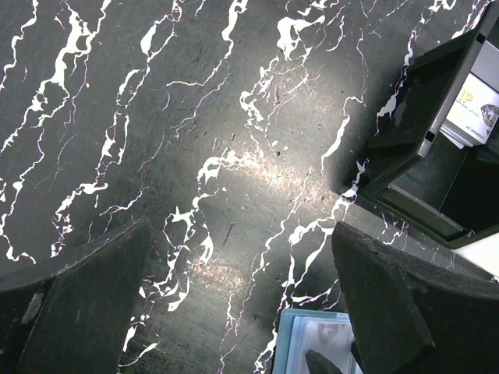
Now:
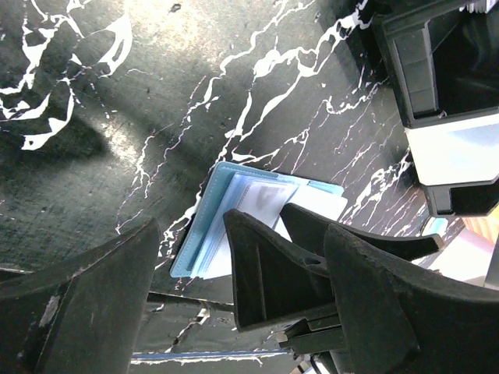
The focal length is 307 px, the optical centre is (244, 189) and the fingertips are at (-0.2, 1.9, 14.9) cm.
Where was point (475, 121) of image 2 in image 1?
out of view
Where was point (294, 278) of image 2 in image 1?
out of view
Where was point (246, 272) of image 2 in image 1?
out of view
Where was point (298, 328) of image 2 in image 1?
out of view
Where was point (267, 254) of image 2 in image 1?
out of view
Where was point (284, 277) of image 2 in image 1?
out of view
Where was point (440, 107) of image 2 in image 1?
[466, 227]
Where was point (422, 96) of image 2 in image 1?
[441, 224]
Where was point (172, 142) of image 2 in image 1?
[246, 295]
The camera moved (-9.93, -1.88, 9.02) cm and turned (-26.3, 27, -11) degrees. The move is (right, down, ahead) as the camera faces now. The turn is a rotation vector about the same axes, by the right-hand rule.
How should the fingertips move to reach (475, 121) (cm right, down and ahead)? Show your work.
In image 1: out of view, so can't triangulate
Estimated depth ≈ 24.4 cm
Right of the camera ≈ 18.8 cm
Down from the camera ≈ -5.5 cm
Offset = (right, down, depth) − fingertips = (18.8, -5.5, 24.4) − (-0.2, 1.9, 14.9) = (19.0, -7.4, 9.5) cm
Would the fingertips close on that exact spot? no
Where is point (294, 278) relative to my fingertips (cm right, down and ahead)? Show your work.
In image 1: out of view, so can't triangulate
Estimated depth ≈ 17.2 cm
Right of the camera = (x − centre x) × depth ÷ focal length = (294 − 244) × 17.2 ÷ 307 = 2.8 cm
Down from the camera = (y − centre y) × depth ÷ focal length = (278 − 189) × 17.2 ÷ 307 = 5.0 cm
Offset = (right, down, depth) − fingertips = (2.8, 5.0, 17.2) − (-0.2, 1.9, 14.9) = (3.0, 3.1, 2.3) cm
Would the fingertips close on that exact spot? no
